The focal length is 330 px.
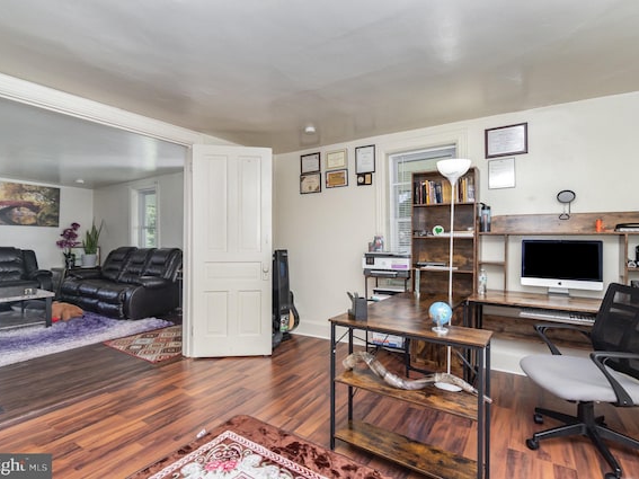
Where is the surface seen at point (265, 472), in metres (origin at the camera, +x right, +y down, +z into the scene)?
(-0.28, 1.22, 1.74)

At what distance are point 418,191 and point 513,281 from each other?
3.96 feet

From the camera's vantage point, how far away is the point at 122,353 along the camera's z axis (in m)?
3.57

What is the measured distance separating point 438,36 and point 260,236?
237 cm

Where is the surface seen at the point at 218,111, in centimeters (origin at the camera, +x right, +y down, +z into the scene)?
(-91, -116, 303)

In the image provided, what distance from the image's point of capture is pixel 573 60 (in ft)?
6.77

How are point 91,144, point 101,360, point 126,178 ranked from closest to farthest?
point 101,360, point 91,144, point 126,178

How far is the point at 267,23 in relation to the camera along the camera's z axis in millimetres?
1792

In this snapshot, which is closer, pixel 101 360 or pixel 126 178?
pixel 101 360

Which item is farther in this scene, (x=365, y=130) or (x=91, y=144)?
(x=91, y=144)

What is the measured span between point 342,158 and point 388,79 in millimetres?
1585

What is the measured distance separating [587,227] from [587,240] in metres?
0.14

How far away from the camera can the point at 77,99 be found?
2752 millimetres

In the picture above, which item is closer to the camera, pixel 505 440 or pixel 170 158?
pixel 505 440

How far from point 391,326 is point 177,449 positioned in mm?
1440

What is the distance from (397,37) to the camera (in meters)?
1.88

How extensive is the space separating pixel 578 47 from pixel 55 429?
4.03m

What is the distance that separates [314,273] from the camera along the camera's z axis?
420 cm

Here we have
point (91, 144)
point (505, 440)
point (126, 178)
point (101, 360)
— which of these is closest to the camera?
point (505, 440)

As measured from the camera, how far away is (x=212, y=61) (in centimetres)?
219

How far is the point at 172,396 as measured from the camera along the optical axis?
2628mm

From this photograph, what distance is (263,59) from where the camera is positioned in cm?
215

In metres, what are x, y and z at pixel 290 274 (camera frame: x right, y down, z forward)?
(-0.38, 0.47, 4.42)
